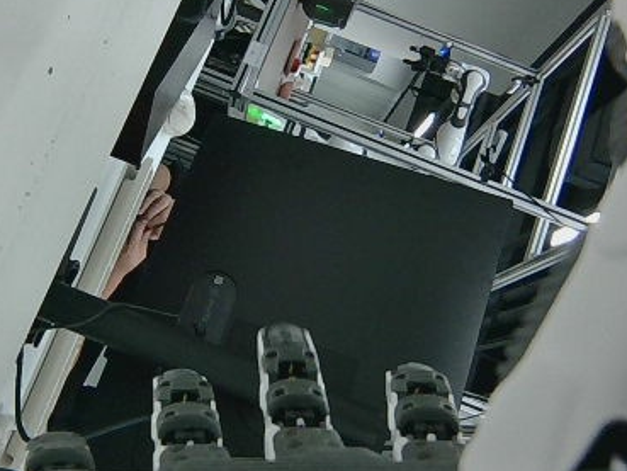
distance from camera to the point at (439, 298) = 75cm
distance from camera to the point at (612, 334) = 11cm
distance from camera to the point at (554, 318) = 11cm
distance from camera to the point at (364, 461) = 12cm
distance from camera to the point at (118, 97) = 48cm
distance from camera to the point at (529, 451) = 10cm
